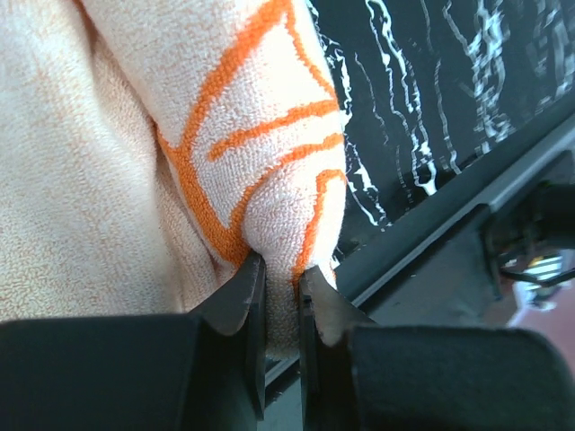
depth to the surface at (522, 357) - 0.03 meters
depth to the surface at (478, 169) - 0.30 meters
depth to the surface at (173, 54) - 0.11 meters
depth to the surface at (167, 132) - 0.12 meters
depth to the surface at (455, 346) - 0.03 meters
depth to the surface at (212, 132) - 0.12 meters
